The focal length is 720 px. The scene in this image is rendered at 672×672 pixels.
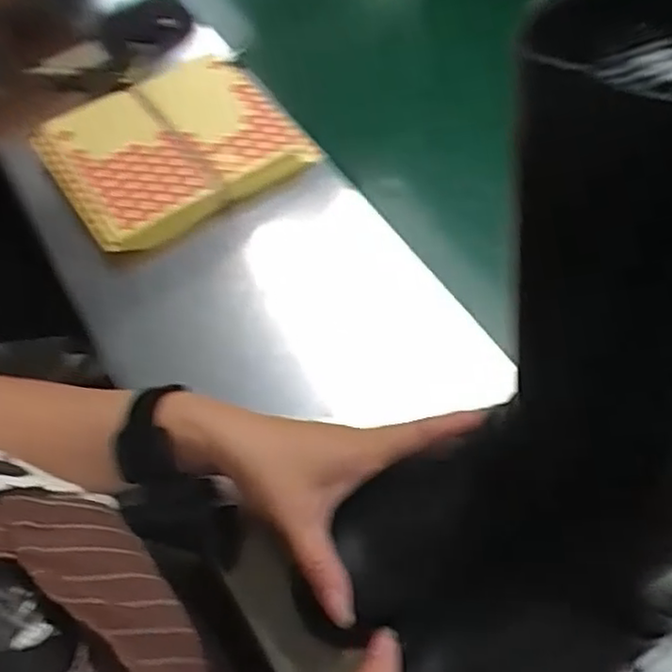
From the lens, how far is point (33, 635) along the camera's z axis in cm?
25.4

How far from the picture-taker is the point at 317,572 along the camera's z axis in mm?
375

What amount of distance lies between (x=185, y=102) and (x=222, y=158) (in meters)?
0.080

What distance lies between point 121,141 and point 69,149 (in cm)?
4.5

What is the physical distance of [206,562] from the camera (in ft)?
1.426

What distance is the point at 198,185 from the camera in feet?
1.894

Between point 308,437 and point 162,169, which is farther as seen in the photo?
point 162,169

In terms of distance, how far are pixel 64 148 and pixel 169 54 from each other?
0.150m

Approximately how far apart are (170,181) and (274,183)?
8.5 cm

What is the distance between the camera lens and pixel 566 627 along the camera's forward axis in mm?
350

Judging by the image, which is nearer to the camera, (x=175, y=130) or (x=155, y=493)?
(x=155, y=493)

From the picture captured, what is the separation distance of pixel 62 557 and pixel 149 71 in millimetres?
510

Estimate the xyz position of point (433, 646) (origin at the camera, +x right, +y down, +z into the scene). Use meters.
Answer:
(0.051, 0.162, 0.375)

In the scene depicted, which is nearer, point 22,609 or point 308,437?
point 22,609

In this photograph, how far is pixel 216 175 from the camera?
0.580 metres

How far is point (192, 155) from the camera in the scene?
1.941ft

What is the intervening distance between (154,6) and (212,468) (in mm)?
551

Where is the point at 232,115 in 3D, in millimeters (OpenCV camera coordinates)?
(-89, -190, 619)

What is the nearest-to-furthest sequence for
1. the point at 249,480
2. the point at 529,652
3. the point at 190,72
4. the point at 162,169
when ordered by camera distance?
1. the point at 529,652
2. the point at 249,480
3. the point at 162,169
4. the point at 190,72

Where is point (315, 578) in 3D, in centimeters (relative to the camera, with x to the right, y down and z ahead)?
(-1.1, 12.6, 37.4)

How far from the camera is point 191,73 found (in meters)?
0.648

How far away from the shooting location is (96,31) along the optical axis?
2.406 ft

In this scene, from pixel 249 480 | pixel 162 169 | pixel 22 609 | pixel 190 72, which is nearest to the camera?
pixel 22 609
